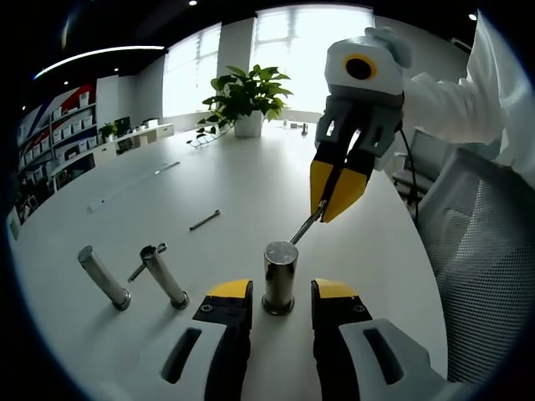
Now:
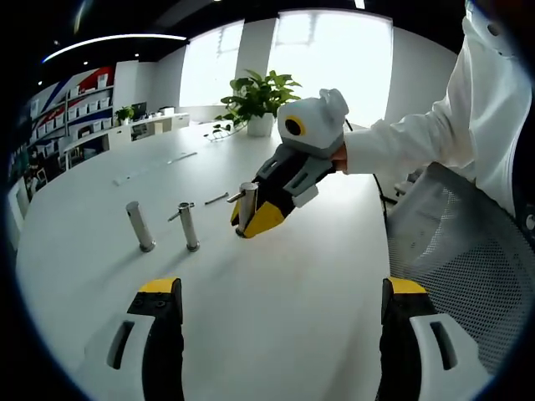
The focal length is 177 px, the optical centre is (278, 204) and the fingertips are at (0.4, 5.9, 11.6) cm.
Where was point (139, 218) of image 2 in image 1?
[98, 270]
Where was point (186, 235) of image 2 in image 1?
[165, 288]
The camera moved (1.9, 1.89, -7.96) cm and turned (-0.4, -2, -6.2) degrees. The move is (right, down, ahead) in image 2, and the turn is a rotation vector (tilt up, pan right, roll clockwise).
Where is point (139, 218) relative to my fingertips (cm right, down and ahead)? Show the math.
Same point in image 1: (98, 270)
Lens distortion: too large to triangulate
Depth: about 15.9 cm
Right of the camera: about -16.2 cm
Down from the camera: about 1.7 cm
Offset = (right, down, depth) - fingertips = (-16.2, 1.7, 15.9) - (0.4, 5.9, 11.6) = (-16.6, -4.2, 4.3) cm
Would the fingertips close on that exact spot? no
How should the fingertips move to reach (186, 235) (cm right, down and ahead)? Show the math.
Same point in image 1: (165, 288)
Lens distortion: too large to triangulate
Depth: about 18.6 cm
Right of the camera: about -10.8 cm
Down from the camera: about 3.6 cm
Offset = (right, down, depth) - fingertips = (-10.8, 3.6, 18.6) - (0.4, 5.9, 11.6) = (-11.2, -2.3, 7.0) cm
Would the fingertips close on that exact spot? no
